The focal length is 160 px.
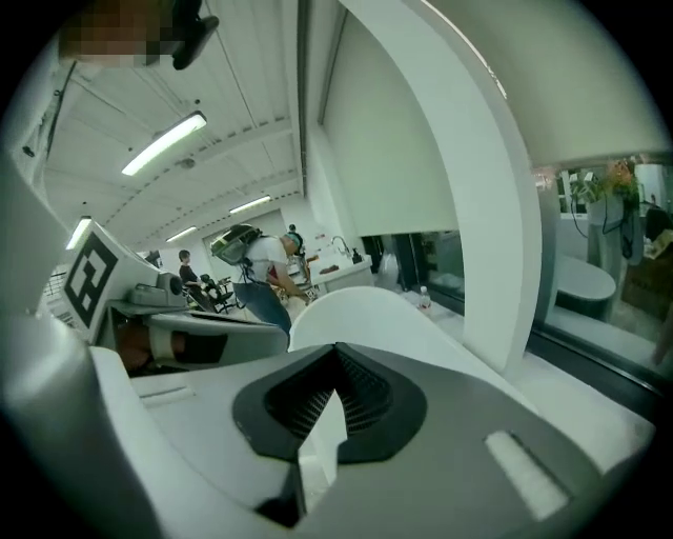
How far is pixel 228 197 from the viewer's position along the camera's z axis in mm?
3537

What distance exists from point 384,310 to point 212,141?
3.079 metres

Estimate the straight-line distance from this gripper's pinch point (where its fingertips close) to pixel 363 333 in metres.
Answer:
1.026

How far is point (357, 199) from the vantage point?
156.4 centimetres

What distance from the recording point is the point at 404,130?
609 millimetres

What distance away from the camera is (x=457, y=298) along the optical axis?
0.902 m

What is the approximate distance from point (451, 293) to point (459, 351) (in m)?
0.629

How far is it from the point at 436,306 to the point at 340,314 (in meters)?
0.683

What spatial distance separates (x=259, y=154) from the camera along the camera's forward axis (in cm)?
247.1

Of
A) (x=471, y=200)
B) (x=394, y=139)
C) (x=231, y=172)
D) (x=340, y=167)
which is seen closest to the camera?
(x=471, y=200)

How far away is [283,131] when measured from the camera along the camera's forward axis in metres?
1.860

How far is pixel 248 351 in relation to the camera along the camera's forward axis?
0.327ft

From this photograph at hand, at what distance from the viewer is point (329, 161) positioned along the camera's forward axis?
1830mm

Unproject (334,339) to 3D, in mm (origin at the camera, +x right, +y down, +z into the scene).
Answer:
(-14, 467, 1000)

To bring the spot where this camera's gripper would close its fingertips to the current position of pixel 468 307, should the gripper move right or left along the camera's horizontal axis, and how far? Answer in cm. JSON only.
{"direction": "right", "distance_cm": 47.8}

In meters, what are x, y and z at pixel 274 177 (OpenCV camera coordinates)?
(-1.625, -2.403, 3.682)

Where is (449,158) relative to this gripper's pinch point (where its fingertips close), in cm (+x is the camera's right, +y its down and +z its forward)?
(33.7, -37.7, 24.6)

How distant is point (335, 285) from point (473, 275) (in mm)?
982

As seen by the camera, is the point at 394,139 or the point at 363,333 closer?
the point at 394,139

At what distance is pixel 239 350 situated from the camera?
94mm

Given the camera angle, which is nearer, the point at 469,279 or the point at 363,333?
the point at 469,279

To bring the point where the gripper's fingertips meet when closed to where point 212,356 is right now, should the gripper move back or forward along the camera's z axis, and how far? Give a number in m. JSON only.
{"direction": "back", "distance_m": 0.027}

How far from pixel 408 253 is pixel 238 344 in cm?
136.6

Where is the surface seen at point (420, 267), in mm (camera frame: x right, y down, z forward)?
(719, -9, 1284)

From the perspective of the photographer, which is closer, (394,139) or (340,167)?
(394,139)

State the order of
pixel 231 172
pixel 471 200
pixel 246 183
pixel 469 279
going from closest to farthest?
pixel 471 200
pixel 469 279
pixel 231 172
pixel 246 183

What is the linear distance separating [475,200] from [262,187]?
4513 millimetres
